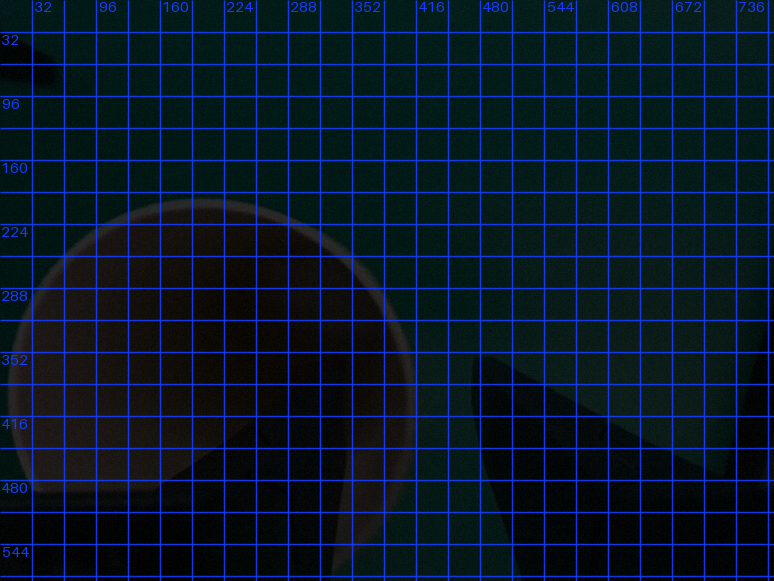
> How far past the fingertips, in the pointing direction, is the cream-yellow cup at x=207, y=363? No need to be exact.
6 cm.
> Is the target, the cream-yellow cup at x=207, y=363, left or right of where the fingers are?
Left.
